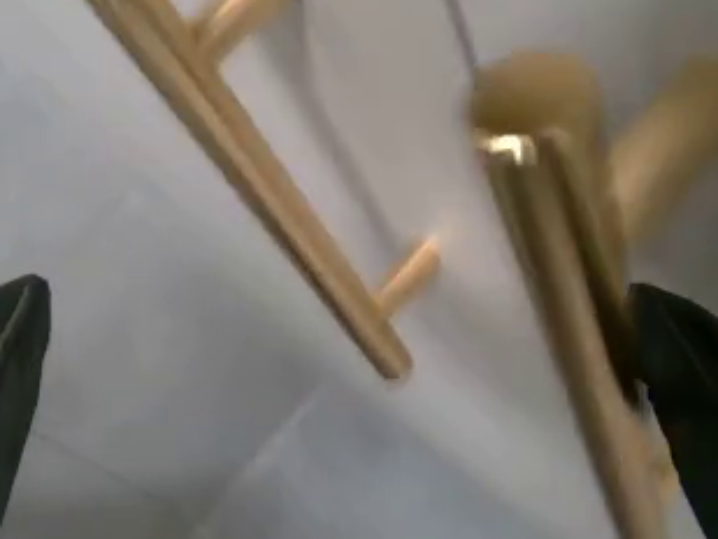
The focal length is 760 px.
Which is nearer in depth, point (180, 342) or point (200, 500)?
Point (180, 342).
How far into the scene is point (203, 96), counting from the camera?
The camera is 0.133 m from point (203, 96).
Point (200, 500) from point (77, 410), distance?
Straight line: 0.236 m.
Give the depth of point (77, 410) relative to the camera.
Roughly 0.682 m.
Is point (224, 382) nearer to the camera than point (45, 484), or the other way round?
The nearer one is point (45, 484).
Quick sanity check: point (242, 328) more than 0.4 m out from the camera? True or false?
True.
Estimate the distance that separates point (224, 382) and point (203, 96).
Roughly 0.692 m.
